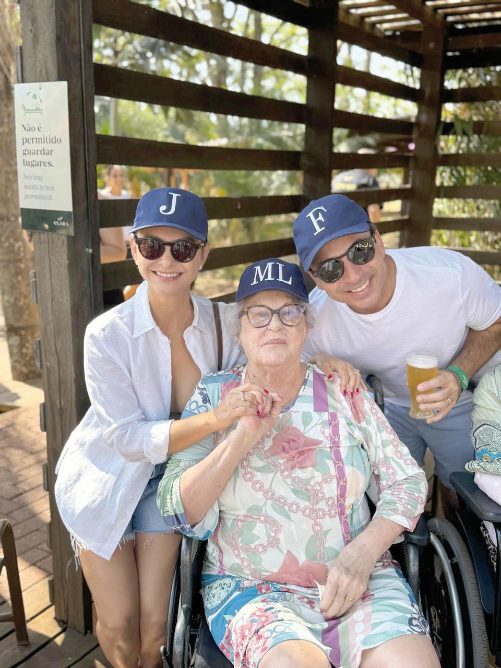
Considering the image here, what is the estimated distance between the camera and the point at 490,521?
1.76 m

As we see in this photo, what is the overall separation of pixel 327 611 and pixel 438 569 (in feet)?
2.56

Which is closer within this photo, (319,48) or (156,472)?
(156,472)

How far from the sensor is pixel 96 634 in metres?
2.15

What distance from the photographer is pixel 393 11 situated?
4.89 m

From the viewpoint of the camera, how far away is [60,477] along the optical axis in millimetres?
2057

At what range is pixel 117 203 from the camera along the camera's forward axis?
2359 mm

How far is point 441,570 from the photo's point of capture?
2225 millimetres

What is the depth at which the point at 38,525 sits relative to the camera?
10.9 ft

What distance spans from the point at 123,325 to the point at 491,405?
1.25m

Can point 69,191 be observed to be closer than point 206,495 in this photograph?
No

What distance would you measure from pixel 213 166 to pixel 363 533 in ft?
6.51

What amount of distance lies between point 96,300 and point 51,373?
1.15 ft

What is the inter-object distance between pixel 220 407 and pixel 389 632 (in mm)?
734

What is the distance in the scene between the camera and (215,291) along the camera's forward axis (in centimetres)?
1186

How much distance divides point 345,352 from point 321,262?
43 cm

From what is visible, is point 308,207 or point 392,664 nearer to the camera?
point 392,664

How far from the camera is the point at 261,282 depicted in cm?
188

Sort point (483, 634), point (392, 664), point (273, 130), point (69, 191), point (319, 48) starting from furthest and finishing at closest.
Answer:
point (273, 130) > point (319, 48) > point (69, 191) > point (483, 634) > point (392, 664)

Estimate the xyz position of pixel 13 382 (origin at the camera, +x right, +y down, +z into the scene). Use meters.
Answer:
(-2.22, 0.46, 5.74)

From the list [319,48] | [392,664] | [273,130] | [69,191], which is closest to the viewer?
[392,664]

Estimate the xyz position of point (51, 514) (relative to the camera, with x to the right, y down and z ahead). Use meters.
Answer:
(-0.81, 0.73, 2.50)

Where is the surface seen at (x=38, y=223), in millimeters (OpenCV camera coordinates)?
(-773, -403, 2244)
